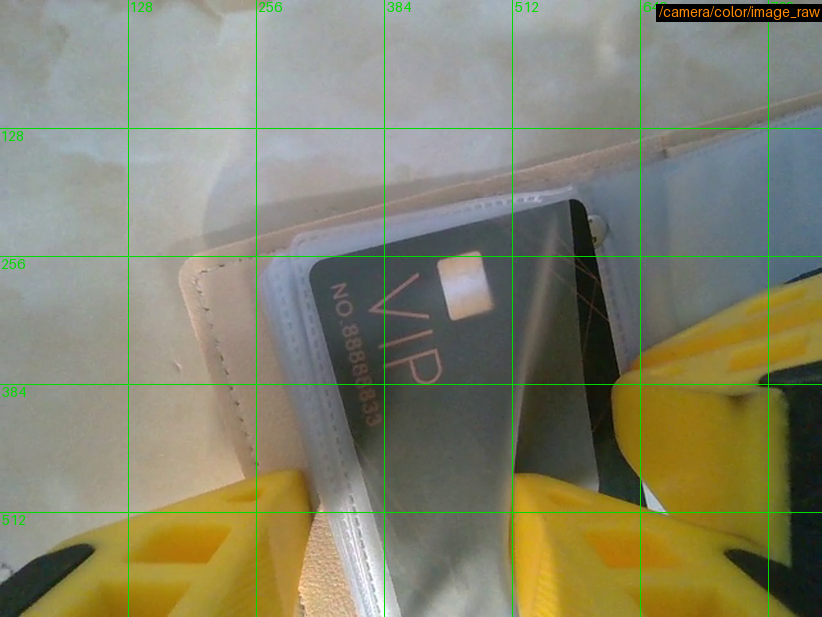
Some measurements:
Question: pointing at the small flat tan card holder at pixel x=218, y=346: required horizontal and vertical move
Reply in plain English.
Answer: Move the gripper 3.5 cm left and 2.5 cm up.

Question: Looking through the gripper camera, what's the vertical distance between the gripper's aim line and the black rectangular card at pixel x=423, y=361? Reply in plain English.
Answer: Target offset 2.5 cm up.

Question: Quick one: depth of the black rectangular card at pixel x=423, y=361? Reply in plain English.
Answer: I'd estimate 8.9 cm.

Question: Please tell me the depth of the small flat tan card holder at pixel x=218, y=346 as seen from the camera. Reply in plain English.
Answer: Maybe 9.5 cm.

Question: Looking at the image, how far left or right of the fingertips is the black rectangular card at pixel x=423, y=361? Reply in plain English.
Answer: 0.3 cm right, more or less.

